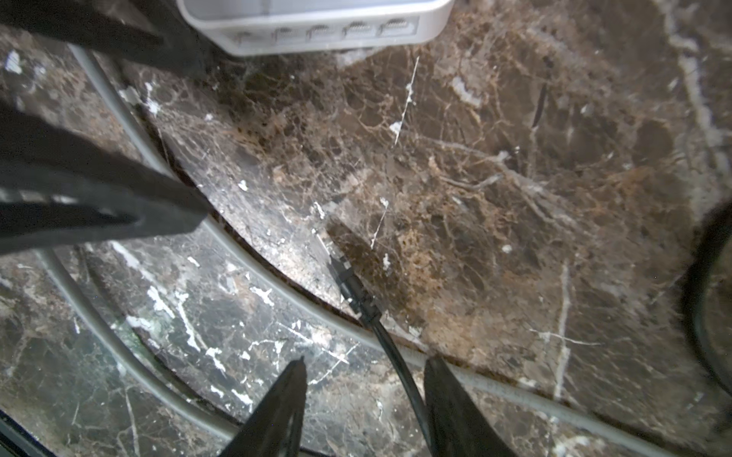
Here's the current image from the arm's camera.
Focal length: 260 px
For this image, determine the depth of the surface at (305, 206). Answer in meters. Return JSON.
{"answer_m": 0.126}

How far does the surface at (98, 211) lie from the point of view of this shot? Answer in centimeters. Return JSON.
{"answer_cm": 6.7}

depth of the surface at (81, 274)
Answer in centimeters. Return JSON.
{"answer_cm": 14.4}

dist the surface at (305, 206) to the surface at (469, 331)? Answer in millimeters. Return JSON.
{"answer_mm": 100}

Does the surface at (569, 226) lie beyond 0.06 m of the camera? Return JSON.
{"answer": true}

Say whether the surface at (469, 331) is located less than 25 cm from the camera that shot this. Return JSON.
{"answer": true}

